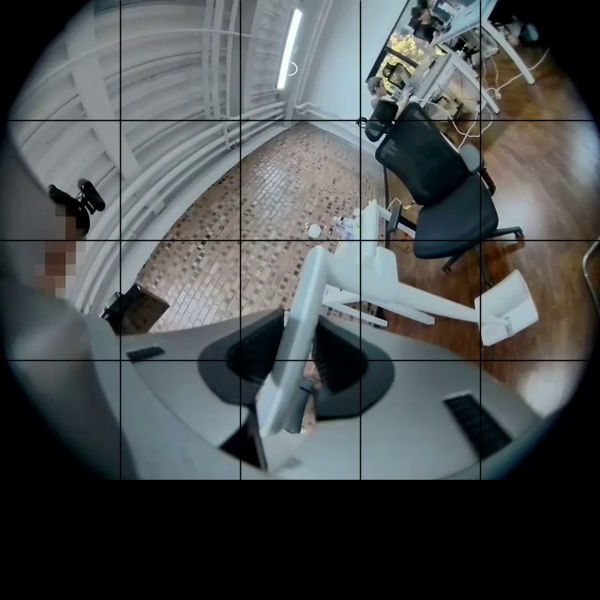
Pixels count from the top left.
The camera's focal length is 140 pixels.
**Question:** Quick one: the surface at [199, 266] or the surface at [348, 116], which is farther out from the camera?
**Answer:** surface at [348, 116]

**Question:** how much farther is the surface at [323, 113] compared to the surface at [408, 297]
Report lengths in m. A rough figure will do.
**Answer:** 2.3

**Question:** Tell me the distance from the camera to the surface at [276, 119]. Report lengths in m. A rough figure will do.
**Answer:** 2.2

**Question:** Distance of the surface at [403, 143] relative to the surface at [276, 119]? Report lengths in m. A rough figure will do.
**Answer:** 2.5

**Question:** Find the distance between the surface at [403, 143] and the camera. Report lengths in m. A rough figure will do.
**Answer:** 0.7

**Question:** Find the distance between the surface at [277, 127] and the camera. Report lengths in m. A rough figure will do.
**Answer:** 2.4

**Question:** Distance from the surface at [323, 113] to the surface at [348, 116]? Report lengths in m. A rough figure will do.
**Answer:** 0.5

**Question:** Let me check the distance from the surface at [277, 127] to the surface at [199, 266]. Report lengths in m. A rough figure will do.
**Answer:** 2.9

